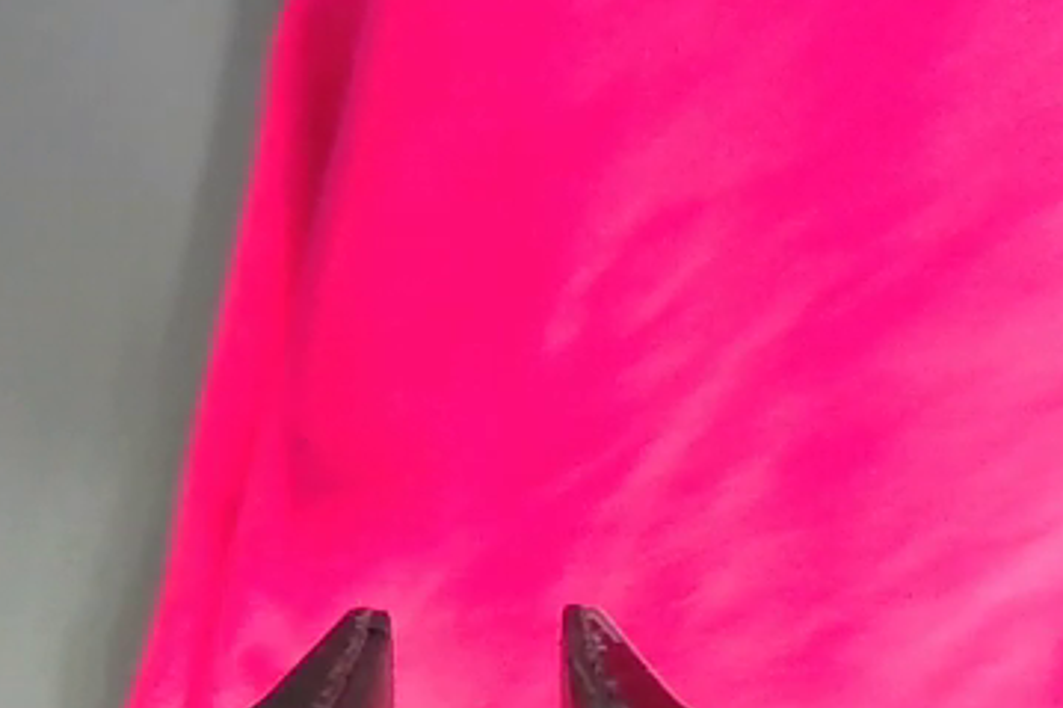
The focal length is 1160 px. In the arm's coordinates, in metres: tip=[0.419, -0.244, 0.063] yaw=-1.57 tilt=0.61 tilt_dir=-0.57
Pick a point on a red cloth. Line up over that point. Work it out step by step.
Red cloth: pixel (815, 241)
Spot straight below the gripper: (406, 551)
Offset right in the image ~ 0.064 m
Offset up in the image ~ 0.043 m
Image right, in the arm's axes = (cos(yaw), sin(yaw)) = (cos(-1.57), sin(-1.57)) = (0.001, -1.000)
Image up, in the arm's axes = (-sin(yaw), cos(yaw)) = (1.000, 0.001)
Move = offset right * image right + offset up * image up = 0.064 * (0.001, -1.000) + 0.043 * (1.000, 0.001) = (0.043, -0.064) m
New position = tip + move = (0.419, -0.244) + (0.043, -0.064) = (0.462, -0.308) m
Length of the move = sqrt(0.043**2 + (-0.064)**2) = 0.077 m
Already lined up (within 0.02 m)? 0.077 >= 0.02, so no
